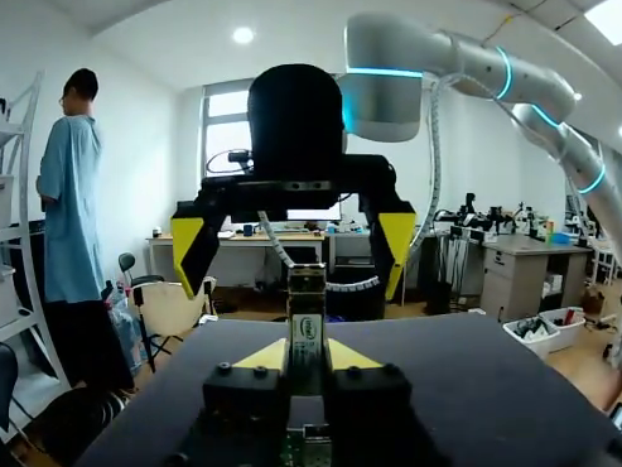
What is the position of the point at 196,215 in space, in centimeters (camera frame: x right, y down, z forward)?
(-6.1, -1.0, 13.2)

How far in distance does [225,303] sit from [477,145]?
338.5 cm

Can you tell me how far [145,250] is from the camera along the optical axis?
241.7 centimetres

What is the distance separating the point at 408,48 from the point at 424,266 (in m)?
2.762

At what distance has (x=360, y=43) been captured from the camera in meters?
0.238

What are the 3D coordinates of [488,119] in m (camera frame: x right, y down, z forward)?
(2.163, -1.405, 2.478)

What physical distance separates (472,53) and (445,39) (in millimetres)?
42

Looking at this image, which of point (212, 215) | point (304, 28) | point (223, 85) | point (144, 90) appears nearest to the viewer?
point (212, 215)

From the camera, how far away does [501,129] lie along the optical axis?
246.0 centimetres

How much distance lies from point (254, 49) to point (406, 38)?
2573 millimetres

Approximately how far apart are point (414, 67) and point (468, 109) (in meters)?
3.171

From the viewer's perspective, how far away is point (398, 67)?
237mm

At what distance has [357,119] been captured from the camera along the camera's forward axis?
0.290 metres

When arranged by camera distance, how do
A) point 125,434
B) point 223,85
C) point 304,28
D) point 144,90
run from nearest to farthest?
point 125,434 → point 304,28 → point 144,90 → point 223,85

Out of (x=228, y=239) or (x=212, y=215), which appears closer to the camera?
(x=212, y=215)

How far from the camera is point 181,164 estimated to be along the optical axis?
9.909 ft

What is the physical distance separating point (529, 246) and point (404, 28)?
6.776ft

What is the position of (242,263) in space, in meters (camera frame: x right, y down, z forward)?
(-0.767, 0.332, 2.912)

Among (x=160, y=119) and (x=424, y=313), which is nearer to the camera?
(x=424, y=313)

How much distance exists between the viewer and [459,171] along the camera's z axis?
2642 mm

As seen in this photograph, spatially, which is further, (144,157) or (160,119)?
(160,119)

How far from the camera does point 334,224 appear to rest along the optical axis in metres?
2.745

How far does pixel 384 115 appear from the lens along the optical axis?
10.64 inches
